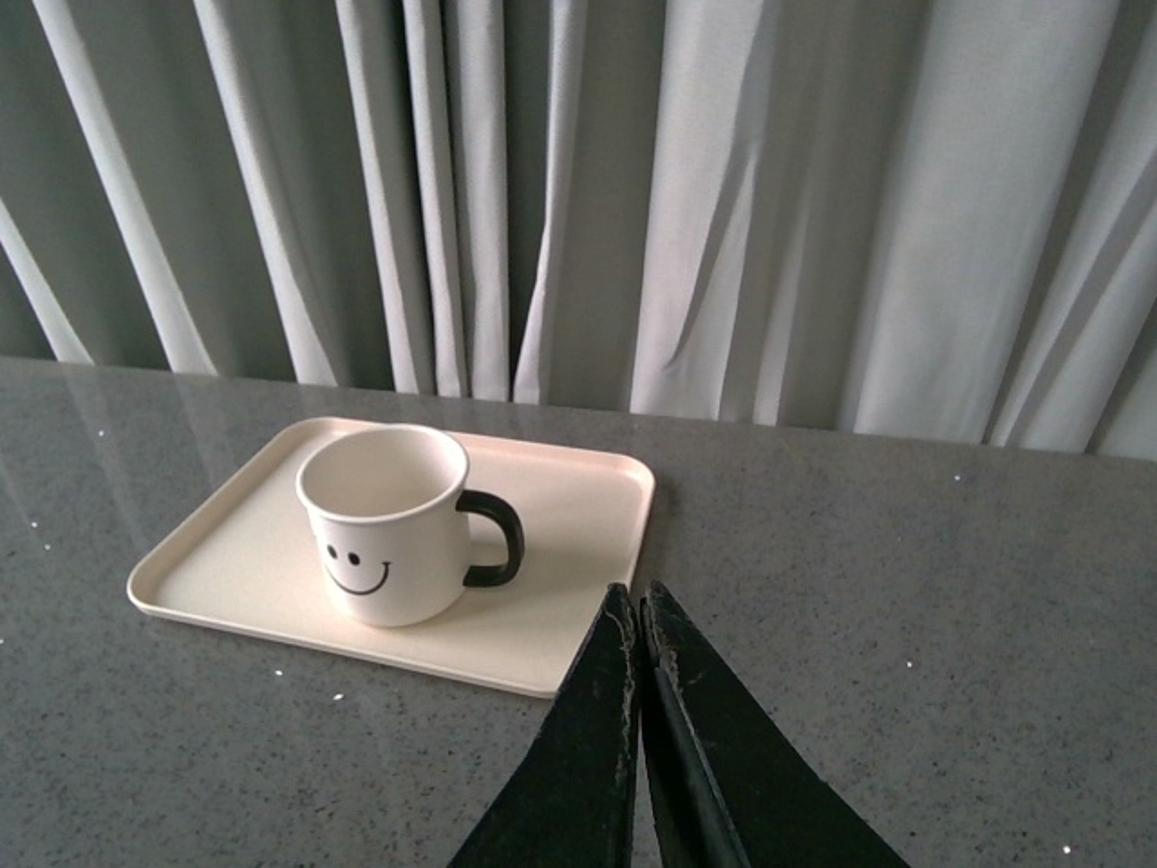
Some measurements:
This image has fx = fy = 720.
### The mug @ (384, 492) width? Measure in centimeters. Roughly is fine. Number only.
9

